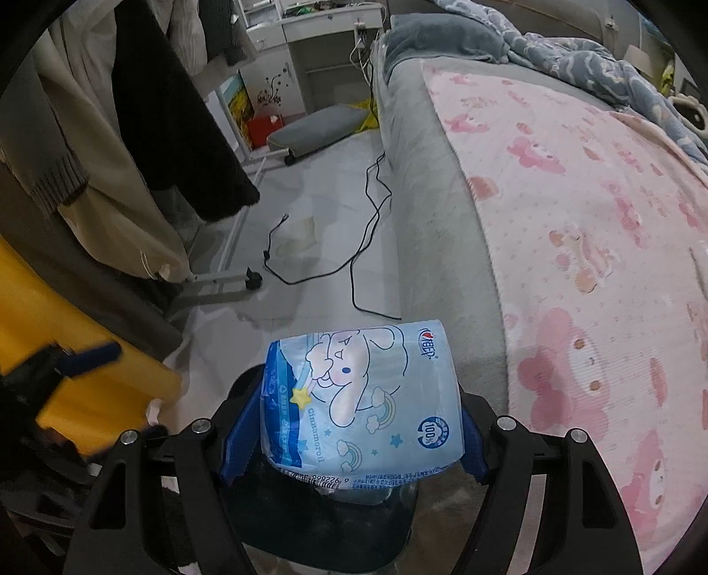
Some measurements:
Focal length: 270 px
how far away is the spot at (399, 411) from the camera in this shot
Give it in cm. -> 8.6 cm
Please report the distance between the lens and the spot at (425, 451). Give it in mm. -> 76 mm
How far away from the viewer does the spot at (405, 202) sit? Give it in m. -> 0.350 m
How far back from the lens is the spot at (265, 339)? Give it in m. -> 0.632 m
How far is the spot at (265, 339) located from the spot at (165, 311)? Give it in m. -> 0.387 m
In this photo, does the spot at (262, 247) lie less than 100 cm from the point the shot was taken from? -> Yes
